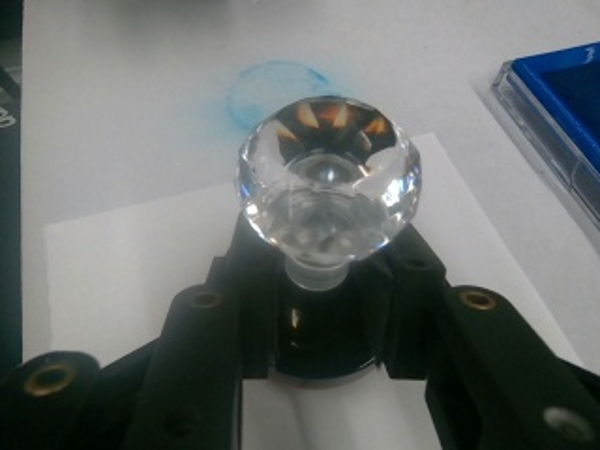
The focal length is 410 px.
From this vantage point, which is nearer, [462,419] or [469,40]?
[462,419]

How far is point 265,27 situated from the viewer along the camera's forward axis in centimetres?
19.4

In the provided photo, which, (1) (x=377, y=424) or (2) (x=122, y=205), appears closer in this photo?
(1) (x=377, y=424)

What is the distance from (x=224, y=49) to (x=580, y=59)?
0.494ft

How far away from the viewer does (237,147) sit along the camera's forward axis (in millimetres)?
158

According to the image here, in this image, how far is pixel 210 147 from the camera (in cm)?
15.8

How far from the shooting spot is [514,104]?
171mm

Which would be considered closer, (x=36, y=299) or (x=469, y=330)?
(x=469, y=330)

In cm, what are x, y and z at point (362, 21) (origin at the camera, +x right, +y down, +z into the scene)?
(3.0, -9.9, 19.9)

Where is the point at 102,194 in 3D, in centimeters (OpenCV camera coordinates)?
(-7.2, -1.1, 14.5)

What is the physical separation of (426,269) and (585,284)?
9.3 cm

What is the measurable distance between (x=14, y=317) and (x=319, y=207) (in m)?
0.136

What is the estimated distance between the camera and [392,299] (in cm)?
8.1

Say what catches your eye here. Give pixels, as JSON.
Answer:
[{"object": "clear faceted knob", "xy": [329, 177]}]

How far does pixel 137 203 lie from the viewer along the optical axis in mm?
144

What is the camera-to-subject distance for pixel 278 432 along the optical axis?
0.111m

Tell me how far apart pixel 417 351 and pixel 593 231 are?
10.7cm

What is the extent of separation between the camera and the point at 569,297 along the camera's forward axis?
13.5cm
